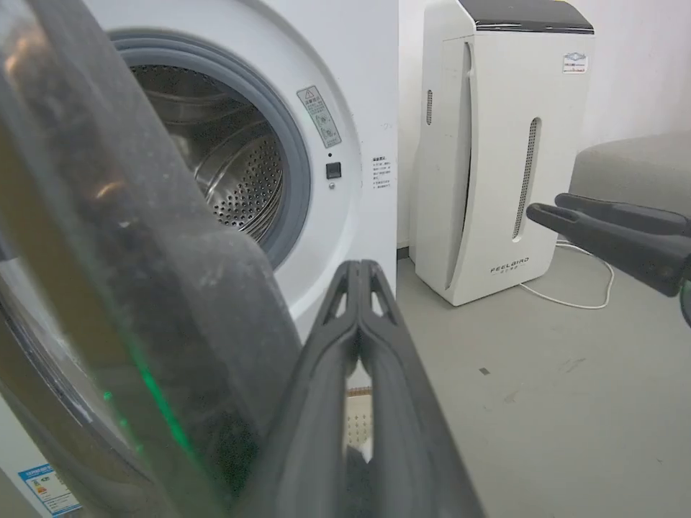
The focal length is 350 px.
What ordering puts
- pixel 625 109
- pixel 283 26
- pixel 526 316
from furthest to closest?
1. pixel 625 109
2. pixel 526 316
3. pixel 283 26

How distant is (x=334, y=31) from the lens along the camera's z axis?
40.4cm

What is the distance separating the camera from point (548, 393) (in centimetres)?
69.8

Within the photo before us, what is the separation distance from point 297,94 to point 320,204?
5.87 inches

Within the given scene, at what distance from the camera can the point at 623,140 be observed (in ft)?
3.85

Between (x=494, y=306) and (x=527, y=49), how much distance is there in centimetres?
63.8

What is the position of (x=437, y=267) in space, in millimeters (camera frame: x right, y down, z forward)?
(259, 25, 978)

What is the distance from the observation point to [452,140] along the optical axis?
0.80m

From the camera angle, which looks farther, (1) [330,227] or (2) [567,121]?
(2) [567,121]

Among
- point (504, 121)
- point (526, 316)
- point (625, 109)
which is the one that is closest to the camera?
point (504, 121)

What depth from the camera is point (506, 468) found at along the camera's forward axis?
574mm

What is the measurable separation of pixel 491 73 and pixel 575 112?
296 millimetres

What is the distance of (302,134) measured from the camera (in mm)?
462

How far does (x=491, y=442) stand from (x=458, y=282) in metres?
0.41

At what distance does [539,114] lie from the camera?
0.77 metres

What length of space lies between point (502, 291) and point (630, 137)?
3.148 feet

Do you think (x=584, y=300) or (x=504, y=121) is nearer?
(x=504, y=121)

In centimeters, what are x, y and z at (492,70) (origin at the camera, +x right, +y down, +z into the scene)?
(29.7, -38.2, 68.0)

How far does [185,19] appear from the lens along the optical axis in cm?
36.2

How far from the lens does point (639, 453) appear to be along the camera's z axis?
57.0 cm

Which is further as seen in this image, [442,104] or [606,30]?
[606,30]

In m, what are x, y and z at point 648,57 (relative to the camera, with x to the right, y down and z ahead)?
(1.132, -0.757, 1.177)

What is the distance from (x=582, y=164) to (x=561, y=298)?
1.739 ft
